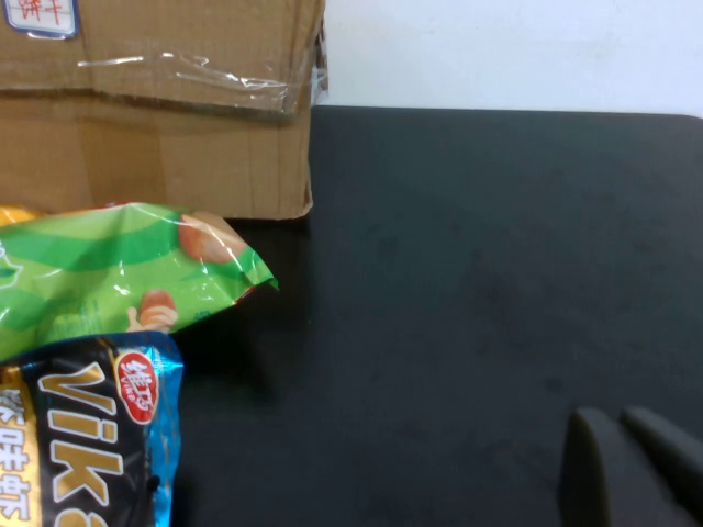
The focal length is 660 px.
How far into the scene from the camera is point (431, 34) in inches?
24.82

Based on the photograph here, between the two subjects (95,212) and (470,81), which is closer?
(95,212)

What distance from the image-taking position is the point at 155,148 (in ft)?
1.469

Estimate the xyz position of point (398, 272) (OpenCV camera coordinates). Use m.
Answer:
(0.035, -0.004, 0.473)

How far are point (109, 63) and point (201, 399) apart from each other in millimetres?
203

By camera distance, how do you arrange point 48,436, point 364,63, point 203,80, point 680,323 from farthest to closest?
point 364,63, point 680,323, point 203,80, point 48,436

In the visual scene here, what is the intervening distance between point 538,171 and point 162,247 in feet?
1.166

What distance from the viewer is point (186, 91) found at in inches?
16.09

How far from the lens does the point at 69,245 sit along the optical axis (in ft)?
1.150

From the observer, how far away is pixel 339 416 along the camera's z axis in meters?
0.377

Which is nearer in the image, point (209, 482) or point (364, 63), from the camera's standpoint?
point (209, 482)

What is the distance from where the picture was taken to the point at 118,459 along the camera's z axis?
0.315 meters

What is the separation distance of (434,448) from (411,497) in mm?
34

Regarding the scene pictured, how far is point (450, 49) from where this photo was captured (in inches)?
25.32

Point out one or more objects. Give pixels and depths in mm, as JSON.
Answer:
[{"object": "table", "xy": [494, 275], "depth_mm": 480}]

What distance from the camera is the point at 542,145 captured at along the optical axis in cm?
62.1

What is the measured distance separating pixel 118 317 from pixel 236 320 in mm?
78

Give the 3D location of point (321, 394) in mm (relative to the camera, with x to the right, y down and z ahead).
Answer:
(-16, 68, 387)
